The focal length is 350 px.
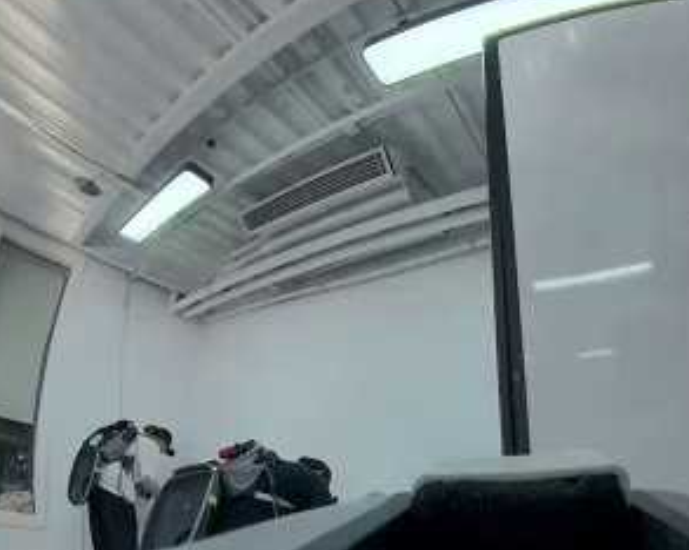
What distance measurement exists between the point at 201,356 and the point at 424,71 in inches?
131.53

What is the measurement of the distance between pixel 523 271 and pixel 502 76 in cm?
25.4

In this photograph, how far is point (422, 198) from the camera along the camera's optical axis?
2.097 metres

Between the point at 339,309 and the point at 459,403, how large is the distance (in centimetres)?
116.5

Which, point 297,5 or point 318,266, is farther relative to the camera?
point 318,266

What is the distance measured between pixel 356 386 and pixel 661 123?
7.512 feet

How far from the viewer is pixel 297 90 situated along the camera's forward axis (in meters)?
1.803

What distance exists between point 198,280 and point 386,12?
3009 mm

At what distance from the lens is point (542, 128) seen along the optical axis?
294mm

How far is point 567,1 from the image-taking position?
32.86 inches

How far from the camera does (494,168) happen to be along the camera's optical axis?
307 mm

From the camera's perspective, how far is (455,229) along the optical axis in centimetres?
215.7

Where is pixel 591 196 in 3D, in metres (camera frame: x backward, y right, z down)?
(-0.238, 0.192, -0.071)

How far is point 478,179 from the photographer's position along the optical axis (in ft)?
6.800

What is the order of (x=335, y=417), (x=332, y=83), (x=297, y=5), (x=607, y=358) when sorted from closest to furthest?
(x=607, y=358) → (x=297, y=5) → (x=332, y=83) → (x=335, y=417)

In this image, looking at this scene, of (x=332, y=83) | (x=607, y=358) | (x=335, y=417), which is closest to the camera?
(x=607, y=358)

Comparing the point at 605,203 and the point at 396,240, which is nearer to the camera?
the point at 605,203

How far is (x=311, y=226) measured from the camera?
2.476 m

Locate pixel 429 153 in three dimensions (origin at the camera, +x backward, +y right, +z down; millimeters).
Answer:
(-1985, 444, -702)

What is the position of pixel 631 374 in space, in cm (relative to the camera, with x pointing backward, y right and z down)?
(-17.3, 18.2, 6.6)

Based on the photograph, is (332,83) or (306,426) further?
(306,426)

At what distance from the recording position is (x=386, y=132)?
6.275ft

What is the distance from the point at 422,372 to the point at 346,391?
1.888 ft
